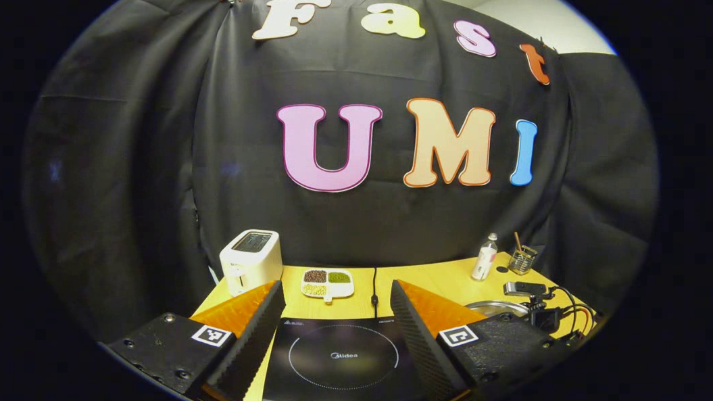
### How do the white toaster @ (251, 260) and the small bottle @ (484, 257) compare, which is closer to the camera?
The white toaster.

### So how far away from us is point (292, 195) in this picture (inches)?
25.7 inches.

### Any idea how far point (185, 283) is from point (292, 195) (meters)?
0.589 meters.

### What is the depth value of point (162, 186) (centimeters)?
46.3 centimeters.

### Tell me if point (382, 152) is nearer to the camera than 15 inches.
No.

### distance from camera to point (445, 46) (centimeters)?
53.8 centimeters.

